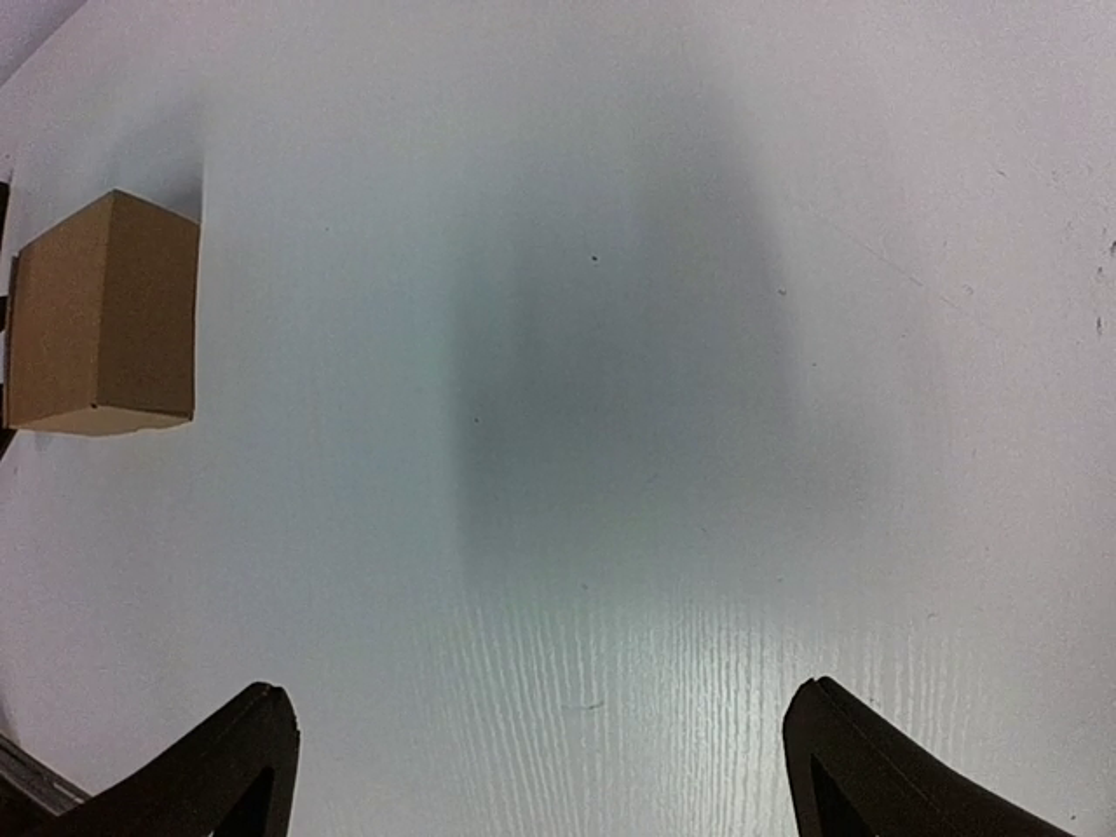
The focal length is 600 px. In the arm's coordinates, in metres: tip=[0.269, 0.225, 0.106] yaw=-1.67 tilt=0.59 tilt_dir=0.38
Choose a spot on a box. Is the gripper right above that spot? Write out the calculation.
Box: pixel (102, 292)
Going straight down, the gripper lands at: (637, 586)
Offset right in the image ~ -0.220 m
Offset up in the image ~ 0.118 m
Image right, in the arm's axes = (cos(yaw), sin(yaw)) = (cos(-1.67), sin(-1.67)) = (-0.099, -0.995)
Image up, in the arm's axes = (-sin(yaw), cos(yaw)) = (0.995, -0.099)
Move = offset right * image right + offset up * image up = -0.220 * (-0.099, -0.995) + 0.118 * (0.995, -0.099) = (0.139, 0.207) m
Goal = tip + move = (0.269, 0.225) + (0.139, 0.207) = (0.408, 0.432) m
Distance to move = sqrt(0.139**2 + 0.207**2) = 0.249 m
Lined up (within 0.02 m)? 0.249 >= 0.02, so no
